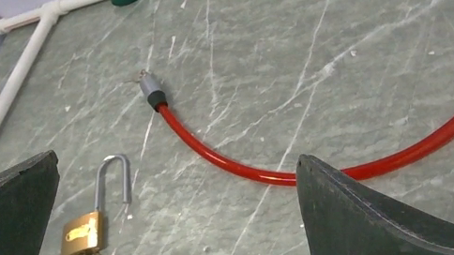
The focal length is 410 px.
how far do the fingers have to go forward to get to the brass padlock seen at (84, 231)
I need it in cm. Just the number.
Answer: 11.8
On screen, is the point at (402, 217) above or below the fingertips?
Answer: below
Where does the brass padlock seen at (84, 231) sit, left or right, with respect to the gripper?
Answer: left
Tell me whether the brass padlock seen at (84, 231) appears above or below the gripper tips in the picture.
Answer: below
